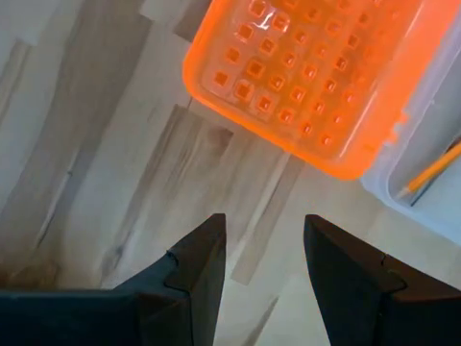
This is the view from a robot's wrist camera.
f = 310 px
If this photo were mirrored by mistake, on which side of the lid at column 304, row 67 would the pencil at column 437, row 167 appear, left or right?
left
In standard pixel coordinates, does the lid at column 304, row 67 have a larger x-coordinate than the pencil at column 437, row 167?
no
